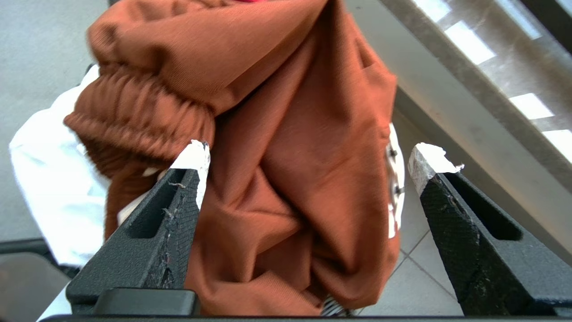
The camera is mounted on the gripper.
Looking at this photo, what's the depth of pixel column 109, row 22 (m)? approximately 0.147 m
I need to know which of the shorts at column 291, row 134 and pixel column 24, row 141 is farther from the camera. pixel column 24, row 141
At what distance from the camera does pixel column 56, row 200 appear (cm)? approximately 26.9 cm
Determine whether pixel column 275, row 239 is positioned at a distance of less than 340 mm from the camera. yep
